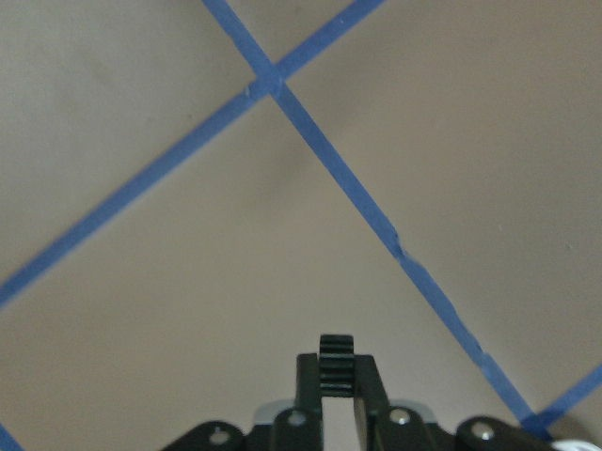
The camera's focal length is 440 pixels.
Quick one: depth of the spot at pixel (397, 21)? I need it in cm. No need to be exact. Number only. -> 23
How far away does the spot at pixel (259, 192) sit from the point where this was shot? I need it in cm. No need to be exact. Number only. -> 24
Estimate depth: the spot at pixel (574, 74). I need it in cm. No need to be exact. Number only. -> 23
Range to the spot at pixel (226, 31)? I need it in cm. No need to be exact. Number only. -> 23
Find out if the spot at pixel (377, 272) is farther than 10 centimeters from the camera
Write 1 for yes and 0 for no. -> 1
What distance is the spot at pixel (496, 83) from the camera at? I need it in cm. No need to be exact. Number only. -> 23
